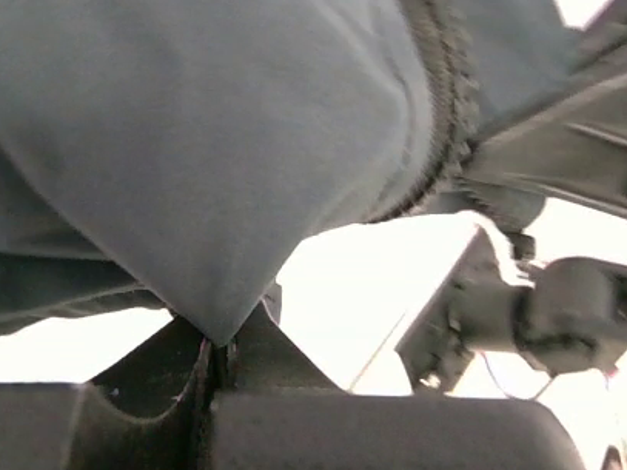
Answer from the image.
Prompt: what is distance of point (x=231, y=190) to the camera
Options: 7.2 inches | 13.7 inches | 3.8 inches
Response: 3.8 inches

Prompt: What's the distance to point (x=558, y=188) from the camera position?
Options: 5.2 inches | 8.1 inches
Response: 8.1 inches

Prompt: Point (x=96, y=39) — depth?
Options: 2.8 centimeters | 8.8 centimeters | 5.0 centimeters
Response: 8.8 centimeters

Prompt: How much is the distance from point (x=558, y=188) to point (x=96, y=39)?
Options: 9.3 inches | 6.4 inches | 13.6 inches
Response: 6.4 inches

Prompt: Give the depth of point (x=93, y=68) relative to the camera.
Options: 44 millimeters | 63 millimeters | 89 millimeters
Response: 89 millimeters

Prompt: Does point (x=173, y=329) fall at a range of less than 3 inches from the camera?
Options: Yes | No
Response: No

